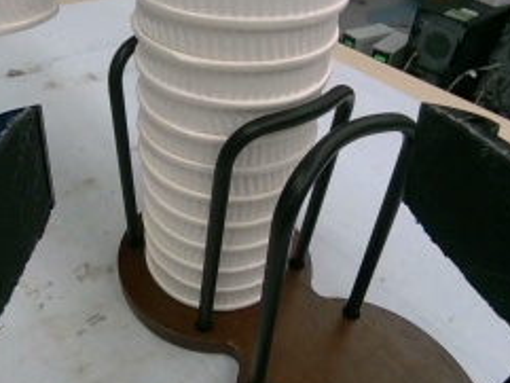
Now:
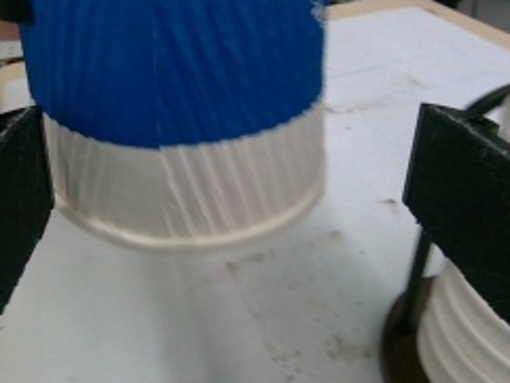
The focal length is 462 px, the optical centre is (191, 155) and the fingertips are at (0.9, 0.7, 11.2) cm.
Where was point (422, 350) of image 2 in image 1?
[146, 255]
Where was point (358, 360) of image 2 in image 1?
[102, 277]
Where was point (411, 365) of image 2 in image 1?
[141, 269]
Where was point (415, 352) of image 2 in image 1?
[144, 259]
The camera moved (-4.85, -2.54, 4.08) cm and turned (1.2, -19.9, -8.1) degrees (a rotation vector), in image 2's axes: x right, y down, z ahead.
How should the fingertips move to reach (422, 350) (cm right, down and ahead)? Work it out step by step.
Match in image 1: (146, 255)
Lens distortion: small
Without the rotation = (146, 255) rotated by (-1.2, 19.9, 8.1) degrees = (294, 272)
Shift in x = 294 - 422 = -128 px
Pixels from centre = 294 - 191 = 103 px
Depth = (focal length * move right - pixels from centre * move ahead) / shift = (462 * (-4.85) - 103 * 4.08) / (-128) = (-2240.7 - 420.24) / (-128) = -2660.94 / (-128) = 20.8 cm
Right of the camera ~ 10.5 cm
Down from the camera ~ 8.9 cm
Offset = (right, down, depth) - fingertips = (10.5, 8.9, 20.8) - (0.9, 0.7, 11.2) = (9.6, 8.2, 9.6) cm
Between the fingers? no
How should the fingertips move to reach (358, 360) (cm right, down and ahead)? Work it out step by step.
Match in image 1: (102, 277)
Lens distortion: small
Without the rotation = (102, 277) rotated by (-1.2, 19.9, 8.1) degrees = (247, 284)
Shift in x = 247 - 358 = -111 px
Pixels from centre = 247 - 191 = 56 px
Depth = (focal length * move right - pixels from centre * move ahead) / shift = (462 * (-4.85) - 56 * 4.08) / (-111) = (-2240.7 - 228.48) / (-111) = -2469.18 / (-111) = 22.2 cm
Right of the camera = (x - centre x) * depth / focal length = (358 - 191) * 22.2 / 462 = 8.0 cm
Down from the camera = (y - centre y) * depth / focal length = (360 - 155) * 22.2 / 462 = 9.9 cm
Offset = (right, down, depth) - fingertips = (8.0, 9.9, 22.2) - (0.9, 0.7, 11.2) = (7.1, 9.2, 11.0) cm
Between the fingers? no
